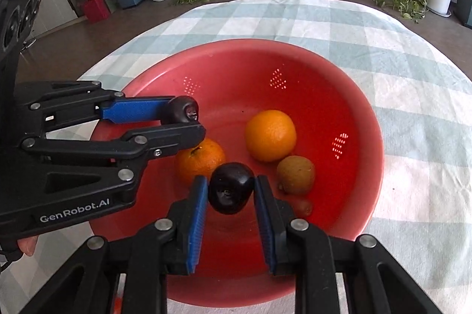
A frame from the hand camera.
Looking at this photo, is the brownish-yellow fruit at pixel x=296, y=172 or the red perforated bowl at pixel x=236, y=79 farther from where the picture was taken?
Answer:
The red perforated bowl
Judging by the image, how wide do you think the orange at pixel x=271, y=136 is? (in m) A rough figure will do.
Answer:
0.04 meters
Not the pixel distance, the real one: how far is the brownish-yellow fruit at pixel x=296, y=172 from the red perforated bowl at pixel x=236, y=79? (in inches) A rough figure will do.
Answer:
4 inches
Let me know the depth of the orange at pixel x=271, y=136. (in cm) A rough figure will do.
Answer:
16 centimeters
